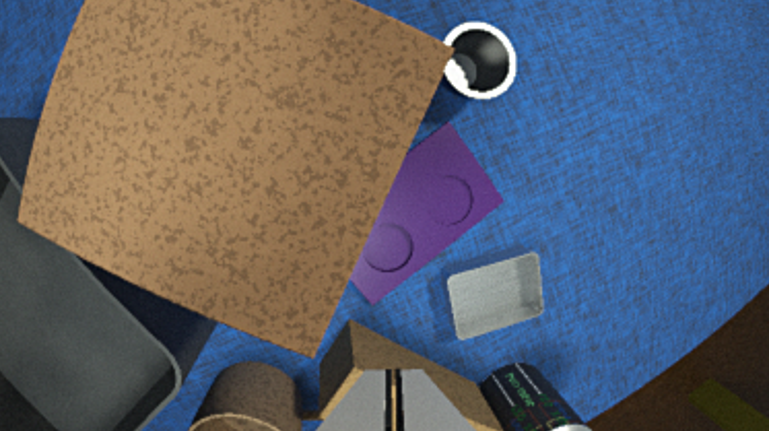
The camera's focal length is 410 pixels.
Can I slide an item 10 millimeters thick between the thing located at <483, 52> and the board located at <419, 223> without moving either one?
Yes
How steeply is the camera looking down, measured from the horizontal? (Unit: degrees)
78 deg
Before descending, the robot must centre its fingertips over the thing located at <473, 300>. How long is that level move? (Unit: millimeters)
125 millimeters
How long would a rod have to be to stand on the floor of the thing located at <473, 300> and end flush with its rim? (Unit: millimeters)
23 millimeters
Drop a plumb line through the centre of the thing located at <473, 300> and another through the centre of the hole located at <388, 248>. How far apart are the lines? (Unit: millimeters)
96 millimeters
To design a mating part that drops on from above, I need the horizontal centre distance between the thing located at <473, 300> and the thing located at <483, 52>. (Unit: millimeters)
181 millimeters
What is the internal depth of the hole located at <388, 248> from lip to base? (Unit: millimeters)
7 millimeters
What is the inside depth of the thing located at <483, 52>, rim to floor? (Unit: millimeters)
48 millimeters
